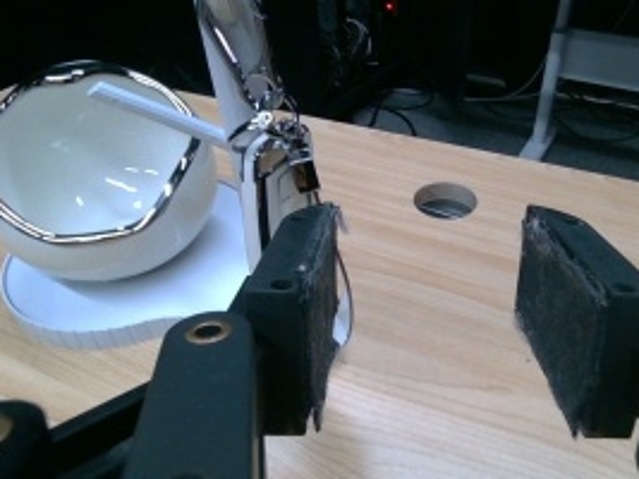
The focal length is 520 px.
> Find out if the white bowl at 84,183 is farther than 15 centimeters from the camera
yep
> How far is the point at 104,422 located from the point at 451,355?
24.4 centimeters
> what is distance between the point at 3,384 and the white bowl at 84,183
13.3 centimeters
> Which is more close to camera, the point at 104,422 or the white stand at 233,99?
the point at 104,422
